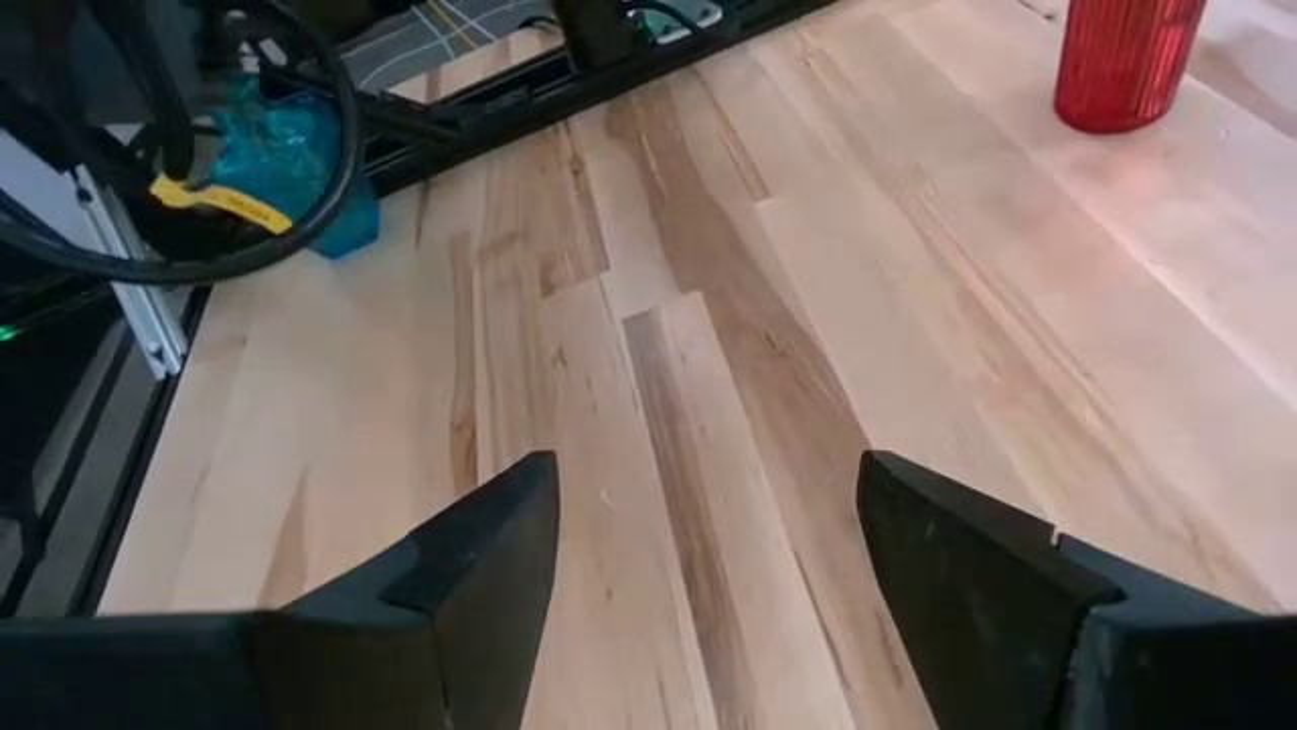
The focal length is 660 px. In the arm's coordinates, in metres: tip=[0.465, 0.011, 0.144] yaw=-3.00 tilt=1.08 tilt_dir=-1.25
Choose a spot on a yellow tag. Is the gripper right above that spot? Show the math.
Yellow tag: pixel (213, 199)
Where the gripper would land: (835, 693)
Gap right in the image ≈ -0.330 m
Gap up in the image ≈ 0.287 m
Image right, in the arm's axes = (cos(yaw), sin(yaw)) = (cos(-3.00), sin(-3.00)) = (-0.990, -0.141)
Image up, in the arm's axes = (-sin(yaw), cos(yaw)) = (0.141, -0.990)
Move = gap right * image right + gap up * image up = -0.330 * (-0.990, -0.141) + 0.287 * (0.141, -0.990) = (0.367, -0.238) m
Goal = tip + move = (0.465, 0.011) + (0.367, -0.238) = (0.832, -0.227) m
Distance to move = sqrt(0.367^2 + (-0.238)^2) = 0.437 m
Lined up (within 0.02 m)? 0.437 >= 0.02, so no
